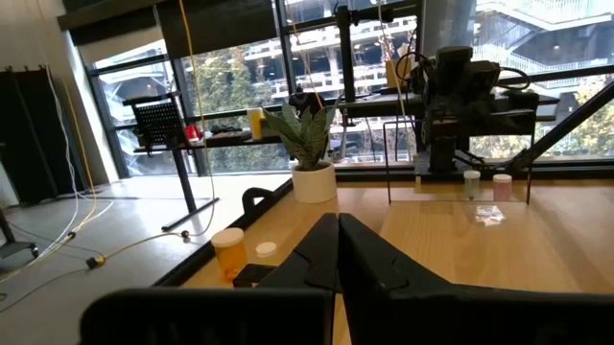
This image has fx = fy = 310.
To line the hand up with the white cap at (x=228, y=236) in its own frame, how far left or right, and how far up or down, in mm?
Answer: 125 mm left; 174 mm down
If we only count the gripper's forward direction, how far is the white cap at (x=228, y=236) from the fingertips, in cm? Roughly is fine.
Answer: 28 cm
